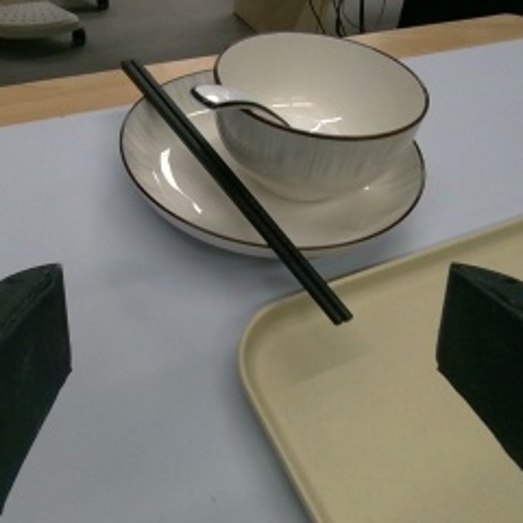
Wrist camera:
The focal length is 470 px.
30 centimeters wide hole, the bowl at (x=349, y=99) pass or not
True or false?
true
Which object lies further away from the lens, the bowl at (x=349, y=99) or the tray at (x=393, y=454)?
bowl
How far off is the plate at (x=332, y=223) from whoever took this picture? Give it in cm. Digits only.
27.2
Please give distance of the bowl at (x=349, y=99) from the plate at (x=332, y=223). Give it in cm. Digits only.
8.3
